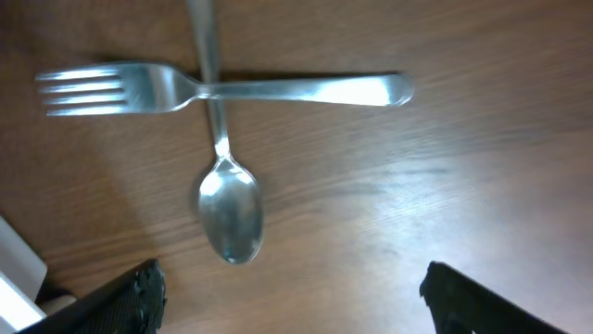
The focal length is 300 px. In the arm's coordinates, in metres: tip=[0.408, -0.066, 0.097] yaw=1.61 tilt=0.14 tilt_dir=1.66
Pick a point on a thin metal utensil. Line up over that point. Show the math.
Thin metal utensil: pixel (128, 87)
Spot straight below the gripper: (271, 155)
Gap right in the image ~ -0.075 m
Gap up in the image ~ 0.044 m
Image right, in the arm's axes = (cos(yaw), sin(yaw)) = (cos(1.61), sin(1.61)) = (-0.039, 0.999)
Image up, in the arm's axes = (-sin(yaw), cos(yaw)) = (-0.999, -0.039)
Move = gap right * image right + gap up * image up = -0.075 * (-0.039, 0.999) + 0.044 * (-0.999, -0.039) = (-0.041, -0.077) m
Goal = tip + move = (0.408, -0.066) + (-0.041, -0.077) = (0.367, -0.143) m
Distance to move = sqrt((-0.041)**2 + (-0.077)**2) = 0.087 m
Lined up before the move (within 0.02 m)? 0.087 >= 0.02, so no
